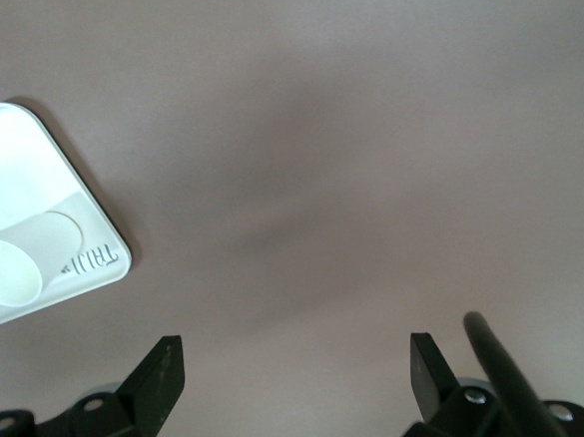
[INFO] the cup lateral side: Left.
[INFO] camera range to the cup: 371 mm.
